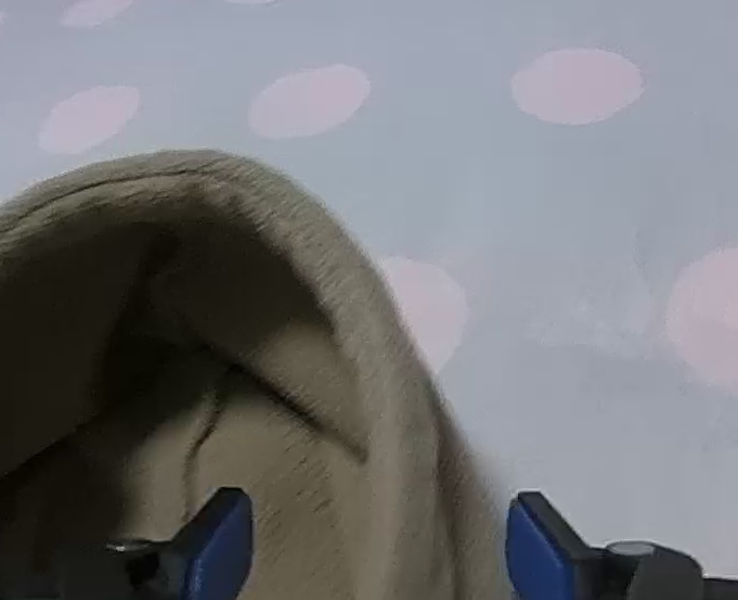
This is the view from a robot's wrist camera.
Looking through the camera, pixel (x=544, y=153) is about 370mm away.
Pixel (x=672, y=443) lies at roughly 257mm from the camera.
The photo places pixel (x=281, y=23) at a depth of 514mm.
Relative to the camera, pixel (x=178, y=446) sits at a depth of 242mm.
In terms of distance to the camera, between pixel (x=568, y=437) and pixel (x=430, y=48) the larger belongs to pixel (x=430, y=48).
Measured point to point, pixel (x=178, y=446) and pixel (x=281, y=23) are 353mm apart.
